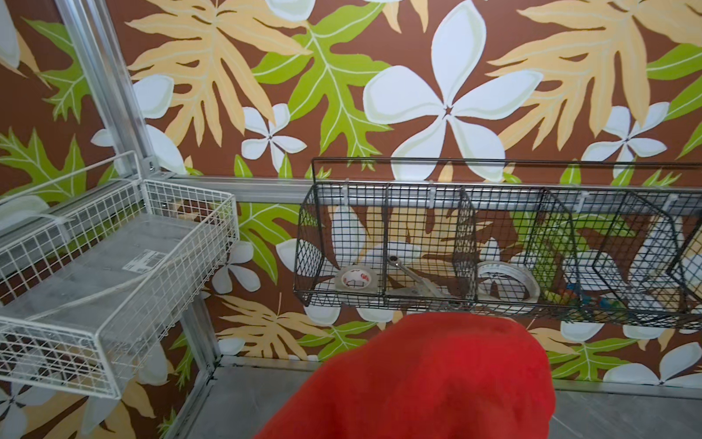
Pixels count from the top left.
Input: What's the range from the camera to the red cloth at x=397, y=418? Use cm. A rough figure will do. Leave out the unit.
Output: 9
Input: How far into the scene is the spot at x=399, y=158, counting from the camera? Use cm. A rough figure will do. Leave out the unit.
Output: 45
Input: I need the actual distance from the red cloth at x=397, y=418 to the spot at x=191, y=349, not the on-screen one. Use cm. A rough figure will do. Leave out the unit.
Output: 70
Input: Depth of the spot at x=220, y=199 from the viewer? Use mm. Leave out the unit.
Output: 479
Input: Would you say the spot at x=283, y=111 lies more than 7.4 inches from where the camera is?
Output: Yes
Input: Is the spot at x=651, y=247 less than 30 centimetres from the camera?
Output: No
